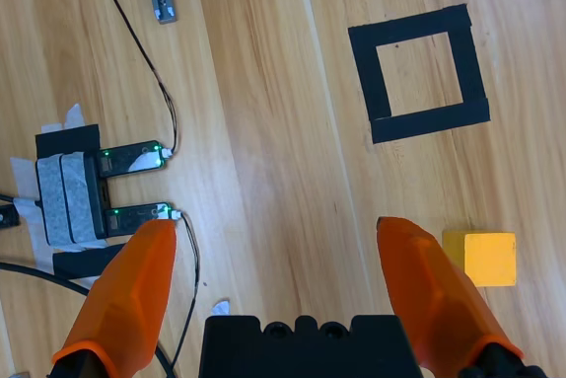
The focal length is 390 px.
Q: Compared to the yellow cube at pixel (484,255), is the black tape square down or up on screen?
A: up
Q: Can you confirm whether the black tape square is wider than 6 cm? Write 1 for yes and 0 for no.
A: 1
Q: State which way the yellow cube at pixel (484,255) must move sideways for it to be horizontally centred in the photo.
A: left
